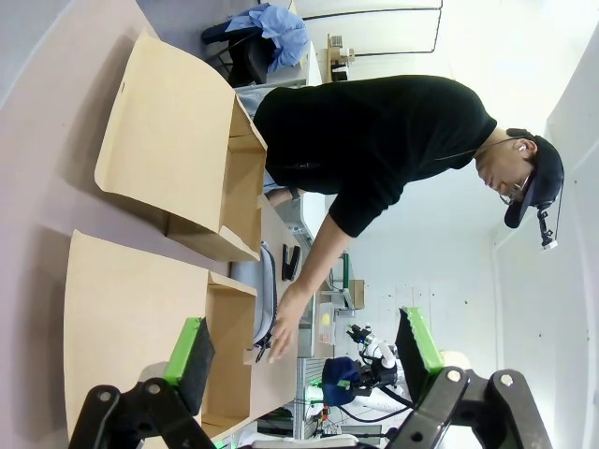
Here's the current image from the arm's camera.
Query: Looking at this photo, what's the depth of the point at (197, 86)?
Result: About 44 centimeters from the camera.
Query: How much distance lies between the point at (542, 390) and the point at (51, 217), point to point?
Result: Somewhere around 320 centimeters.
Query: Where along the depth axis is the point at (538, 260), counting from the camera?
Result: Close to 255 centimeters.
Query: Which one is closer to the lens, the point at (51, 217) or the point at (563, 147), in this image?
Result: Pretty sure it's the point at (51, 217).
